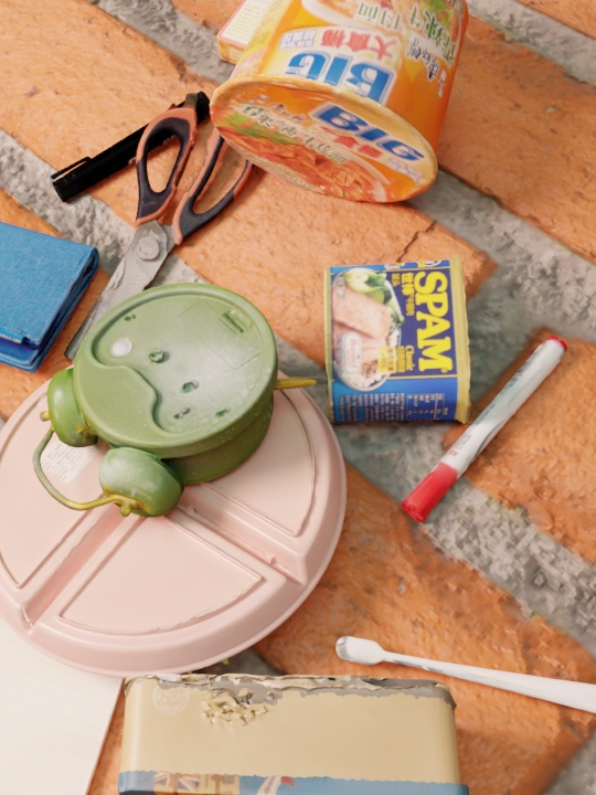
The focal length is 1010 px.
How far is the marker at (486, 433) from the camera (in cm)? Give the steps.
Opposite edges: (561, 340), (408, 516)
True size across the line of sight ~ 14.1 cm
Size in the image = sqrt((561 - 408)**2 + (516 - 340)**2) = 233 px
Depth = focal length * true size / size in the image = 1010 * 14.1 / 233 = 61.1 cm
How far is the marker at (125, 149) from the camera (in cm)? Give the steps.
Opposite edges: (55, 192), (209, 100)
True size across the line of sight ~ 13.1 cm
Size in the image = sqrt((209 - 55)**2 + (192 - 100)**2) = 179 px
Depth = focal length * true size / size in the image = 1010 * 13.1 / 179 = 73.9 cm
